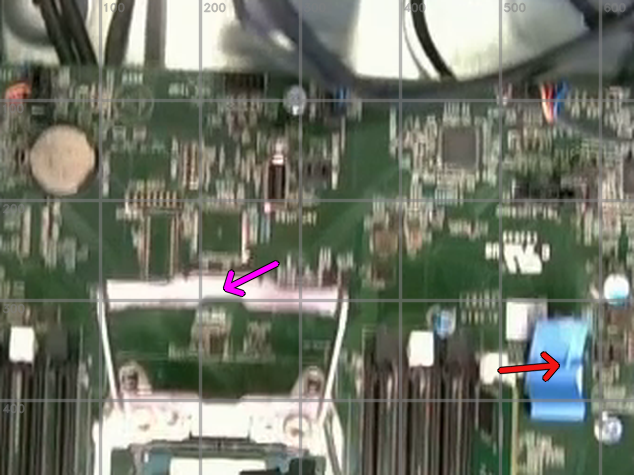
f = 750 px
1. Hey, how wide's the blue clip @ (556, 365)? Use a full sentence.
A grasp on the blue clip @ (556, 365) requires a jaw opening of about 1.8 centimetres.
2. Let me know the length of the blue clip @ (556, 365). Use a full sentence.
A ruler laid along the blue clip @ (556, 365) would read about 3.2 centimetres.
